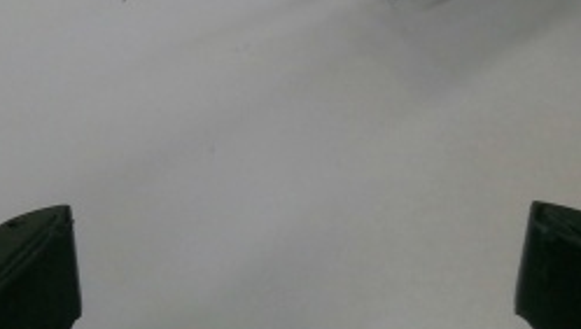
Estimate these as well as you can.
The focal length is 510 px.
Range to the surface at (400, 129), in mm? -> 258mm.
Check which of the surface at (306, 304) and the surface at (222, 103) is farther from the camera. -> The surface at (222, 103).
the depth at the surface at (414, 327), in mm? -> 188mm.
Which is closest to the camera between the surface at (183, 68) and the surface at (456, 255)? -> The surface at (456, 255).
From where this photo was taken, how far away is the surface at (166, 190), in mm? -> 215mm.
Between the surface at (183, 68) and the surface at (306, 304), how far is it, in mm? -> 145mm.
